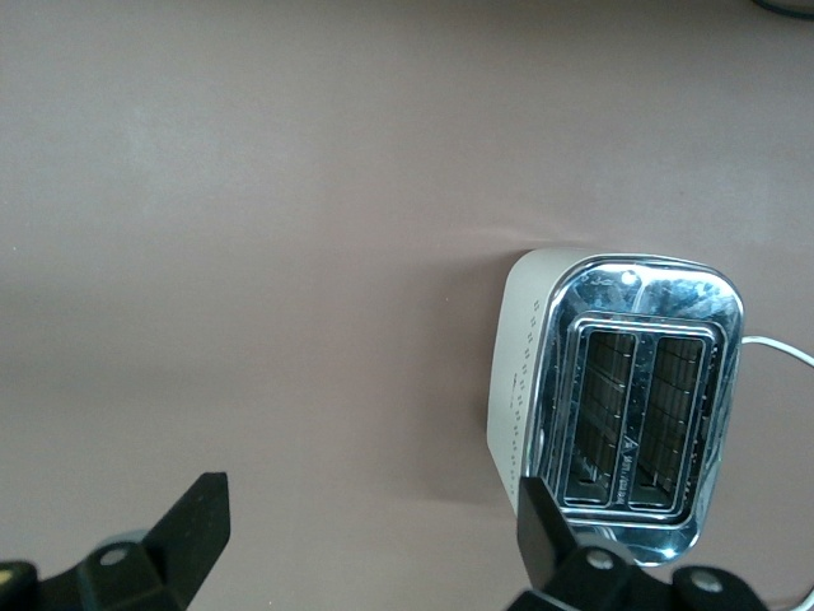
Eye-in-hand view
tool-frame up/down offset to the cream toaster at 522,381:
2.9 cm down
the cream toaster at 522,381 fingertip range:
26.2 cm
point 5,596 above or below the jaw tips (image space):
below
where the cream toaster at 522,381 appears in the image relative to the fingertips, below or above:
above
